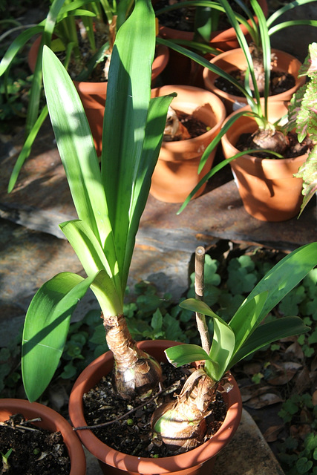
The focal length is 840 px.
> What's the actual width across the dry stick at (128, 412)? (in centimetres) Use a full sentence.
Measured across, the dry stick at (128, 412) comes to 0.4 cm.
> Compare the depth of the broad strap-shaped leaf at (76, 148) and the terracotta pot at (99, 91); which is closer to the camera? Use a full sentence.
Comparing the broad strap-shaped leaf at (76, 148) and the terracotta pot at (99, 91), the smaller distance from the camera belongs to the broad strap-shaped leaf.
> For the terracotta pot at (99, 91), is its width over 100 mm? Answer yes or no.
yes
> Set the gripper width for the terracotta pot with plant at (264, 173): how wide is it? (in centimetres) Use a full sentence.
Side to side, the width of the terracotta pot with plant at (264, 173) is about 12.7 cm.
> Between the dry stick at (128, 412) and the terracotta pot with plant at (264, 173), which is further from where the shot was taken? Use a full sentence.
Out of the terracotta pot with plant at (264, 173) and the dry stick at (128, 412), the one further from the camera is the terracotta pot with plant.
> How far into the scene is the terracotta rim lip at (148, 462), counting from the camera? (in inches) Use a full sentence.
From the viewpoint of this photo, the terracotta rim lip at (148, 462) is 38.3 in away.
